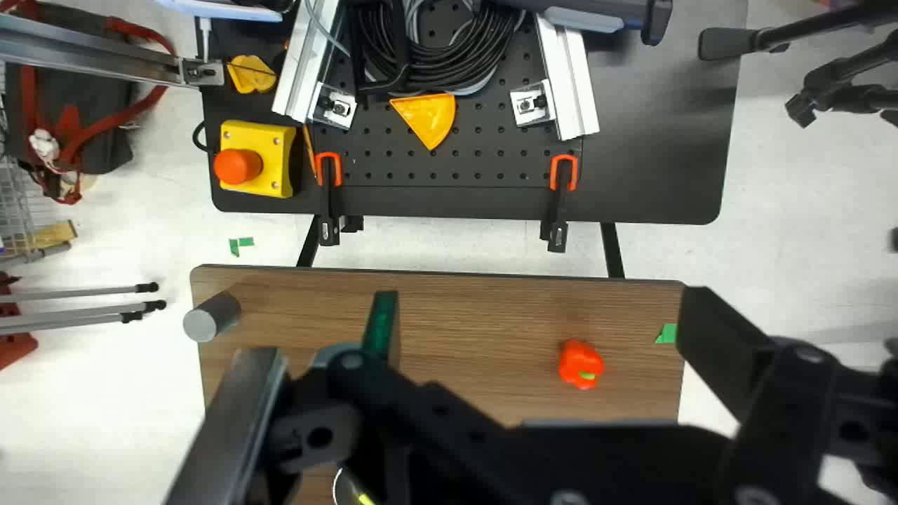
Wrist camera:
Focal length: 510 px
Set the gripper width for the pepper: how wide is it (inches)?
2.1 in
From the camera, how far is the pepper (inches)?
23.7 in
